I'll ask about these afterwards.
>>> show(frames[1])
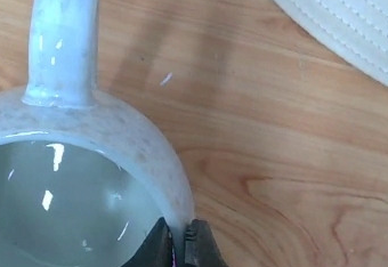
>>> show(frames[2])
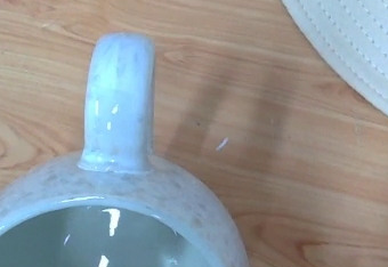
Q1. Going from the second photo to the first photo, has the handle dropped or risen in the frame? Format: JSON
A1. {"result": "risen"}

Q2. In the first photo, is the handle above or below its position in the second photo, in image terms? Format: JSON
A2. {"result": "above"}

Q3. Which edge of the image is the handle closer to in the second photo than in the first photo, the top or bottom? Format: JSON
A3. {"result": "bottom"}

